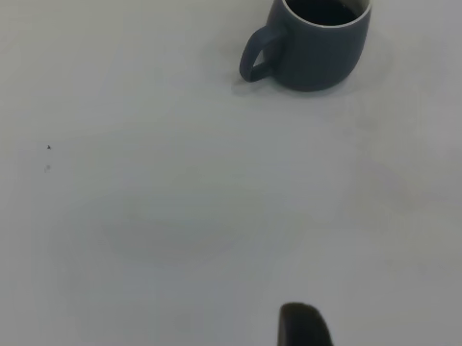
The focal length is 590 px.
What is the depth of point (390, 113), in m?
0.56
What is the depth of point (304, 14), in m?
0.56
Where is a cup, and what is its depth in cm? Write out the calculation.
Pixel: (315, 31)
Edges: (267, 20), (365, 39)
Size in the image = sqrt((365 - 267)^2 + (39 - 20)^2) = 100 px
True size ≈ 8.8 cm
Distance from the camera = focal length * true size / size in the image = 590 * 8.8 / 100 = 51.9 cm
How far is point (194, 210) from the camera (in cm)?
51.8
